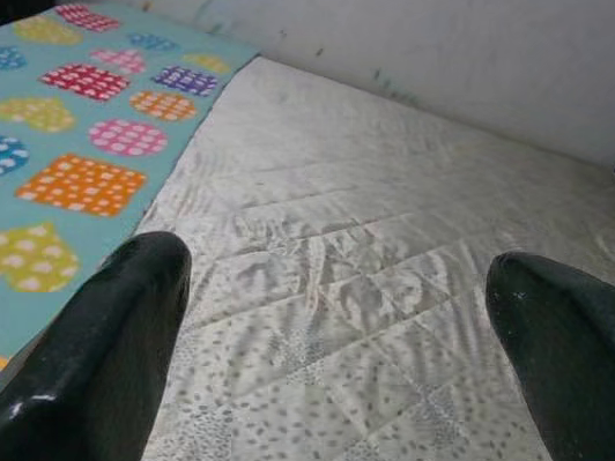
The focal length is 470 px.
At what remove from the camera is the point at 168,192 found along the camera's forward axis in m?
0.69

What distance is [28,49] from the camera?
927mm

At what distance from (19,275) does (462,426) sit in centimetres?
49.3

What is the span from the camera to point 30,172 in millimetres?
633

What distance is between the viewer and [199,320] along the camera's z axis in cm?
50.9

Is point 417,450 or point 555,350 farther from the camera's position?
point 417,450

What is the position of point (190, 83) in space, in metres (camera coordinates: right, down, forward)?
(-0.260, -0.325, 1.038)

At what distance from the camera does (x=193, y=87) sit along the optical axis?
102.8 cm

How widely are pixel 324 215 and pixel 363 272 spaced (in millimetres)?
138

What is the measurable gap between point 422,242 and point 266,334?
371 millimetres

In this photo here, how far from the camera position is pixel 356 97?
1.33m

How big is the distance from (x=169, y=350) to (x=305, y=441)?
0.38 meters

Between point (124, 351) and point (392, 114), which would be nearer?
point (124, 351)

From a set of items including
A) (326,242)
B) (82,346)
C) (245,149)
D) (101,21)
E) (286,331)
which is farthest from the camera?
(101,21)

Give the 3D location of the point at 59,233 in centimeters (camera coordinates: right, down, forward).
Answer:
(-29.4, 0.4, 55.4)

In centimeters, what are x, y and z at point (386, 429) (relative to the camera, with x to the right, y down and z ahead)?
(7.9, 19.9, 46.3)

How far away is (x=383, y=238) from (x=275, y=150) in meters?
0.29

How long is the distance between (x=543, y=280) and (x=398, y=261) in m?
0.64

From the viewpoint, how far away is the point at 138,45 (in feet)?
3.67

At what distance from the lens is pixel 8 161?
0.64 meters

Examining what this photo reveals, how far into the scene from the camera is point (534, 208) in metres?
1.06

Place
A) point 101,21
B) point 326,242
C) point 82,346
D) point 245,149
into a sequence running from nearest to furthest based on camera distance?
point 82,346 < point 326,242 < point 245,149 < point 101,21

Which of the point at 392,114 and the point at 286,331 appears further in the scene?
the point at 392,114
